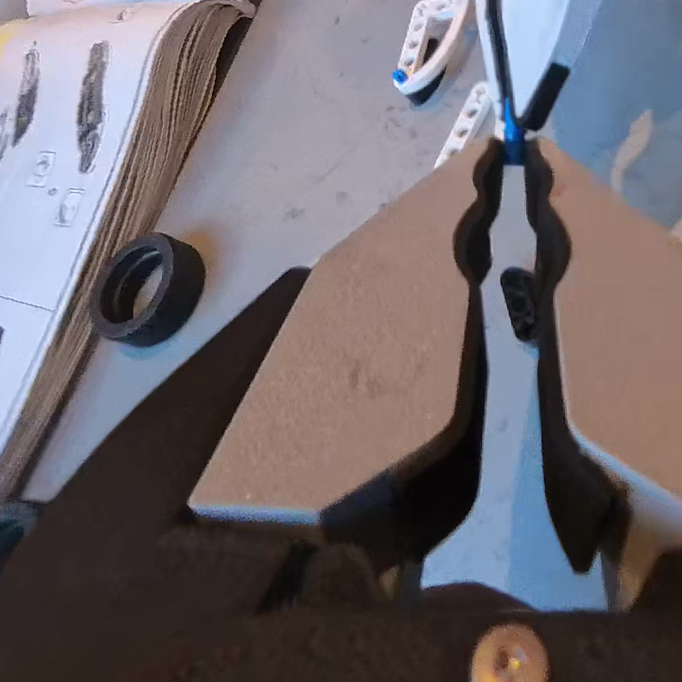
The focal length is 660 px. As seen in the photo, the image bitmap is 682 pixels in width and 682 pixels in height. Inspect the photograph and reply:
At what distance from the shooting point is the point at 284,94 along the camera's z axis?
282 millimetres

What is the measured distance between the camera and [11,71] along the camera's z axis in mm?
370

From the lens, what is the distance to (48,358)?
292 mm

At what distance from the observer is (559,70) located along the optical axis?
0.122 meters

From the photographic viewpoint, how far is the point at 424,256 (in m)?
0.098

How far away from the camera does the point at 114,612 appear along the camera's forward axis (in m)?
0.070

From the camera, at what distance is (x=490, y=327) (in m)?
0.193
